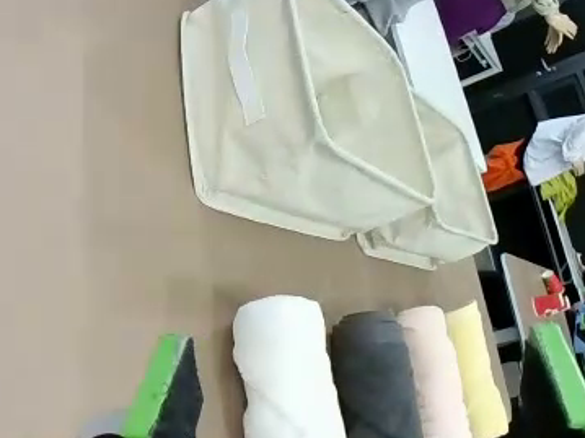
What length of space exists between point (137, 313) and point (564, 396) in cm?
36.1

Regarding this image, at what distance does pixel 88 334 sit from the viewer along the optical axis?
0.381m

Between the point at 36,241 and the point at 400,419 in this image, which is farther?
the point at 400,419

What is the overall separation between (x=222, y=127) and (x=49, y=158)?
16.9 cm

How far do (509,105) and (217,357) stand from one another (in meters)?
4.477

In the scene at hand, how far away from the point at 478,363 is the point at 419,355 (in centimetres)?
18.5

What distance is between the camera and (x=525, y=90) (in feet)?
14.200

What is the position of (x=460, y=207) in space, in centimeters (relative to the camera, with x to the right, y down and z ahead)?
(28.6, -1.8, 98.2)

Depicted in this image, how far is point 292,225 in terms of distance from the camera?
63.3cm

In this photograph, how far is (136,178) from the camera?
466mm

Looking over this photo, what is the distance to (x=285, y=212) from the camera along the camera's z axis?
58.8 cm

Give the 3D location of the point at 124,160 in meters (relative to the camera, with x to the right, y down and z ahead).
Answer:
(-0.136, -0.046, 0.462)

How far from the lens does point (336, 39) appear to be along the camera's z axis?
688mm

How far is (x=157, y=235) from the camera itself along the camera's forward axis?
46.9 cm

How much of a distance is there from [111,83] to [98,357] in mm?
225

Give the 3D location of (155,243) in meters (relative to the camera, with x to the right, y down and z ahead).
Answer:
(-0.109, 0.020, 0.464)

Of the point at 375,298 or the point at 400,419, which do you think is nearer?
the point at 400,419

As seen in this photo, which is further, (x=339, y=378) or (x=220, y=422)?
(x=339, y=378)

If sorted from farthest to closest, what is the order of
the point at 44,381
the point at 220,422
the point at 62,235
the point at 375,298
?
1. the point at 375,298
2. the point at 220,422
3. the point at 62,235
4. the point at 44,381

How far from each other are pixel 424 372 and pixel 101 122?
19.09 inches

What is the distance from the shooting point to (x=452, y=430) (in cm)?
68.7

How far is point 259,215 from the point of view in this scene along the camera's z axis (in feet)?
1.918

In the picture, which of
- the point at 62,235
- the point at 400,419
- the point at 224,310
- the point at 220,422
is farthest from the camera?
the point at 400,419
